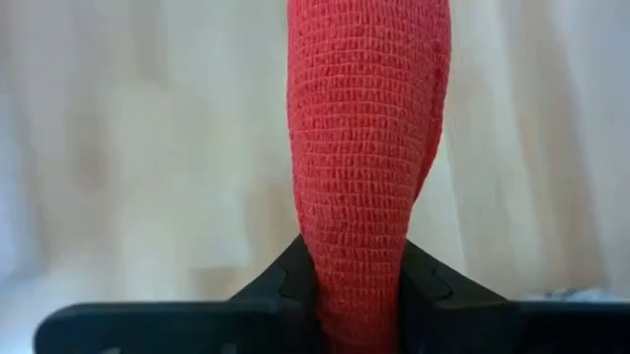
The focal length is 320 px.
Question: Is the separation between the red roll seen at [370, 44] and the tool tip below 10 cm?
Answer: yes

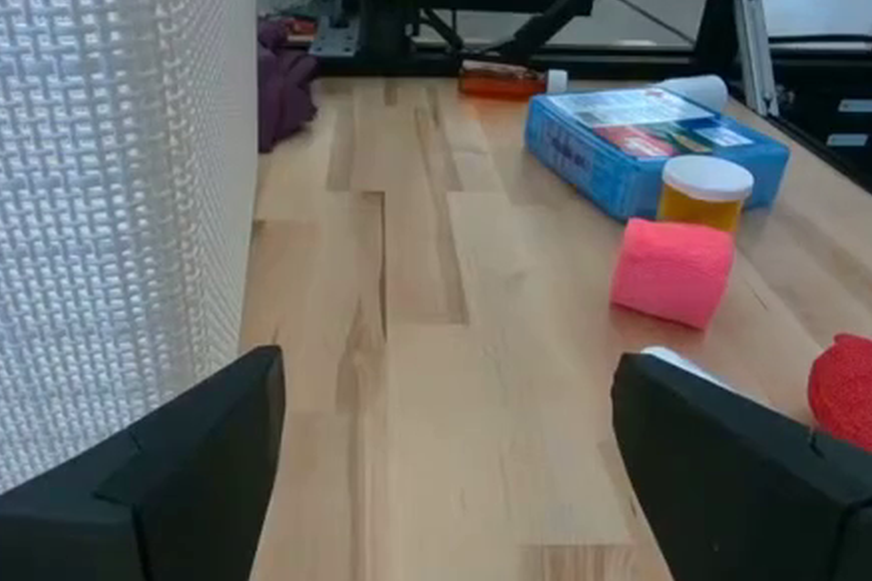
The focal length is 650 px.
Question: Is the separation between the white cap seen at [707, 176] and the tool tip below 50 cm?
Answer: yes

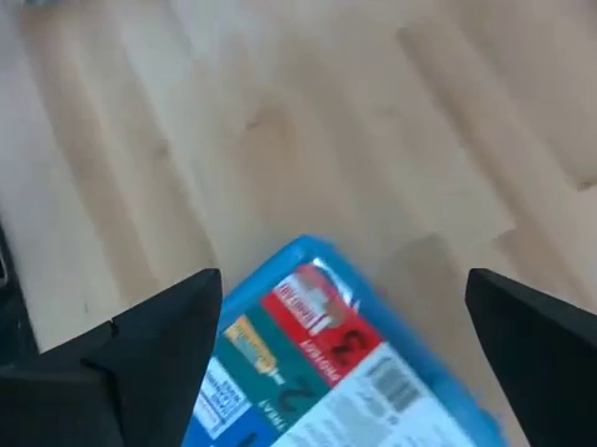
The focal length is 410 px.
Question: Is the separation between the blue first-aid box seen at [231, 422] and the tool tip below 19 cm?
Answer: yes

